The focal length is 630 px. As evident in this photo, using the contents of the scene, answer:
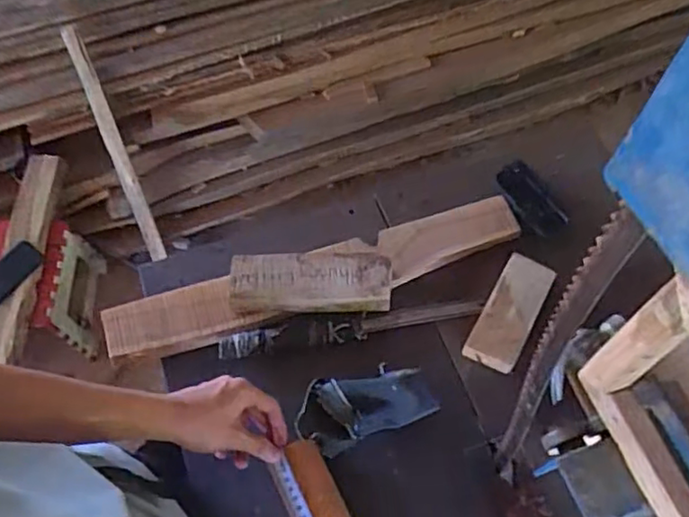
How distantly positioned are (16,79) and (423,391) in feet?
4.102

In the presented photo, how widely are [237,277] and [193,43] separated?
3.215ft

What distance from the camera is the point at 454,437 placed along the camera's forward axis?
67.6cm

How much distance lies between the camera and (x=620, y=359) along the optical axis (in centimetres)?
40.8

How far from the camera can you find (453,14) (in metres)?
1.529

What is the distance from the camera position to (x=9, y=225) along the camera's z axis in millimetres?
1384

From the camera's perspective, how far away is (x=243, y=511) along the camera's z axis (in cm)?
64.6

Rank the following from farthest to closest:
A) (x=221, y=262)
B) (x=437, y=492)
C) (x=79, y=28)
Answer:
(x=79, y=28)
(x=221, y=262)
(x=437, y=492)

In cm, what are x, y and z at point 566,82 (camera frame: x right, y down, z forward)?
(53.6, -42.7, 157.4)

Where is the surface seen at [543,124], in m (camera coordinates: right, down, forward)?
(0.502, -0.338, 1.632)

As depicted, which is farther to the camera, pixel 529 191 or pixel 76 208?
pixel 76 208

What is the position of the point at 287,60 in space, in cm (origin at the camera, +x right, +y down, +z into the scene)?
(-13.8, -46.9, 150.2)

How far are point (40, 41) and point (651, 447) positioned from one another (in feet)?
4.689

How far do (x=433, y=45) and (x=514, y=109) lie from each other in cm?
25.6

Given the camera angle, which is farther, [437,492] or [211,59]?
[211,59]

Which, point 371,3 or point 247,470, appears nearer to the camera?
point 247,470

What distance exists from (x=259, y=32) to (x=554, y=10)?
0.711 meters

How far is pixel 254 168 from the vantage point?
61.84 inches

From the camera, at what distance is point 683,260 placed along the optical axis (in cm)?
24.1

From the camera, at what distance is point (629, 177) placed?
25.3 cm

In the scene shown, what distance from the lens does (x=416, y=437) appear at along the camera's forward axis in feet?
2.239

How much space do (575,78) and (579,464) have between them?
1.322 meters

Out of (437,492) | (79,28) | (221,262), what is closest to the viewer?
(437,492)
